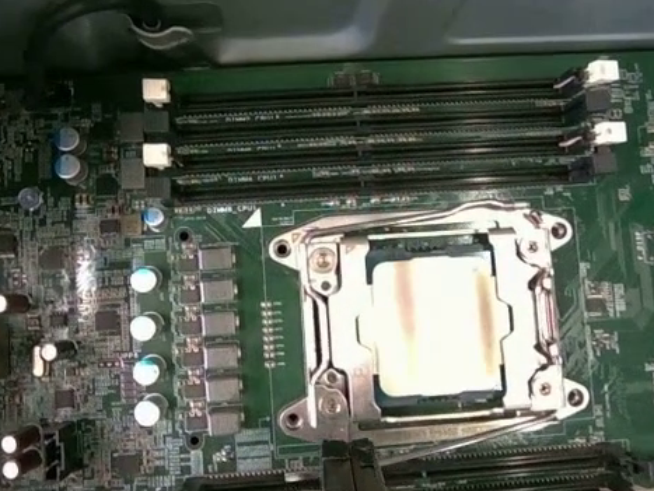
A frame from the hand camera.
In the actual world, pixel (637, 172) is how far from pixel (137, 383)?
184 mm
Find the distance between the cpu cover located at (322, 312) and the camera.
178 mm
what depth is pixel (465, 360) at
178 mm
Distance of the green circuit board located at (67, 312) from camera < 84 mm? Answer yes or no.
no
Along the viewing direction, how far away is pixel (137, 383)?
176 mm
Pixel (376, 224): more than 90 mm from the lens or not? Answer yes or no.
yes
